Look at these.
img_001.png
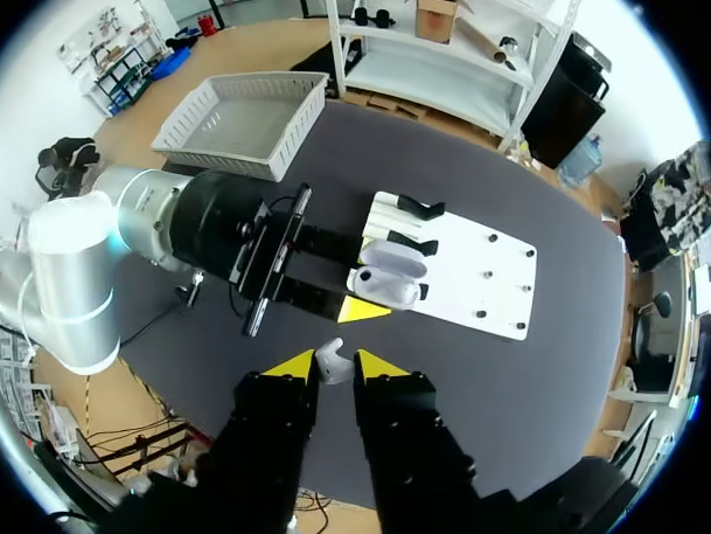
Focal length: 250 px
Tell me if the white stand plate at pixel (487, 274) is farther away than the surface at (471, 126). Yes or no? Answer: no
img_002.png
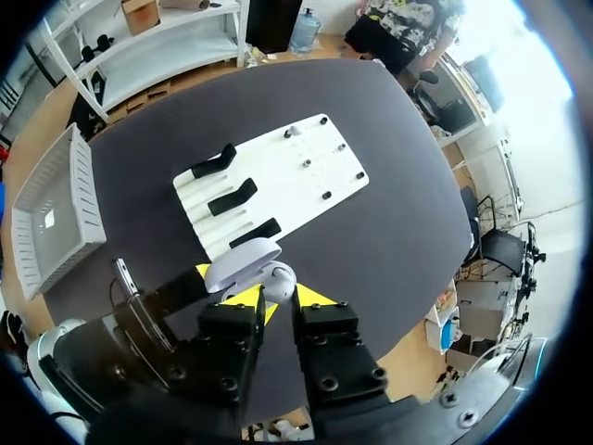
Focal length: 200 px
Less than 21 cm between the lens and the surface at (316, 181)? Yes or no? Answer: no
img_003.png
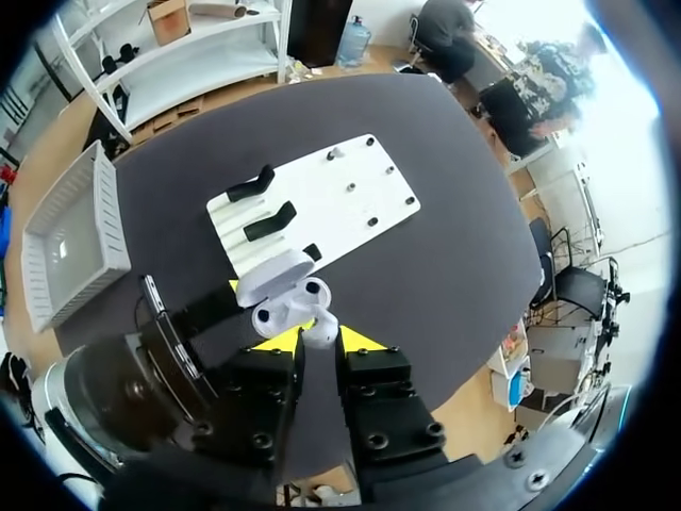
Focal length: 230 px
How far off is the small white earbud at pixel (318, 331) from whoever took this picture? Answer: About 10.6 cm.
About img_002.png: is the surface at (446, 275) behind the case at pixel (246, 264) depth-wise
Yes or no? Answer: yes
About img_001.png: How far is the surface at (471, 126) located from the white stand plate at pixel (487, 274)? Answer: Roughly 146.5 cm in a straight line.
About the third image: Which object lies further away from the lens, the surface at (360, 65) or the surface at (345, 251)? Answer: The more distant is the surface at (360, 65).
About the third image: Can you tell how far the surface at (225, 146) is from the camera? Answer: Around 31.0 cm.
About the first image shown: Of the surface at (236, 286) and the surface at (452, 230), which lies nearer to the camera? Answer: The surface at (236, 286) is in front.
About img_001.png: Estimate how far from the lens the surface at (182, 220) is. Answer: Around 11.6 cm.
